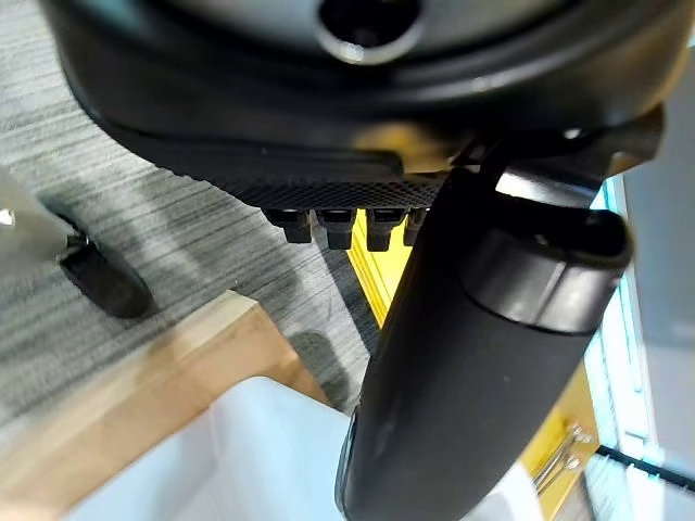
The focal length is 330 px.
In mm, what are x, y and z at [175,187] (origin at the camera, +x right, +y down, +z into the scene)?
(-288, -131, 500)

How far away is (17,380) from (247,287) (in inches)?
11.96

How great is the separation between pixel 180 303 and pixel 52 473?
0.815ft

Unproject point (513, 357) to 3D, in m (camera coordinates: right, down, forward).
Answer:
(0.028, 0.016, 0.064)

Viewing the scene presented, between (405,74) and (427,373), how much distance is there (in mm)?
55

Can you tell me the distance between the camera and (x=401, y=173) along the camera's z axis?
0.210ft

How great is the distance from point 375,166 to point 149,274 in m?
0.539

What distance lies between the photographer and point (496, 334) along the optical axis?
62 millimetres

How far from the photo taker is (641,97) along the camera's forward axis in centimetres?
4.7

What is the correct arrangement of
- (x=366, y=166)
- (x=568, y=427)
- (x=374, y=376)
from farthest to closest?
1. (x=568, y=427)
2. (x=374, y=376)
3. (x=366, y=166)

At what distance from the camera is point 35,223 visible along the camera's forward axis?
283mm

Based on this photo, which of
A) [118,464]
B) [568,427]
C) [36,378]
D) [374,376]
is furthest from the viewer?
[568,427]

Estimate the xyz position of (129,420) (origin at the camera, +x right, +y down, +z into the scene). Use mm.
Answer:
(-245, 153, 342)

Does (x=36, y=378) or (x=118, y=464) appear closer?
(x=118, y=464)

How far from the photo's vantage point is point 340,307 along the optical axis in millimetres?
644

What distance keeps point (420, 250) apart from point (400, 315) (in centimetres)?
1.6

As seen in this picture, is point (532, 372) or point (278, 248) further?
point (278, 248)

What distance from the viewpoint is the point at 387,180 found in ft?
0.220

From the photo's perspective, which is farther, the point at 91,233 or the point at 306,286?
the point at 306,286

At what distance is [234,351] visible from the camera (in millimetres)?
387

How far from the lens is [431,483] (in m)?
0.082

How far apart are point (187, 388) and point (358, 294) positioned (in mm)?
361

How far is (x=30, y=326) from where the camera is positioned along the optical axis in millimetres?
419
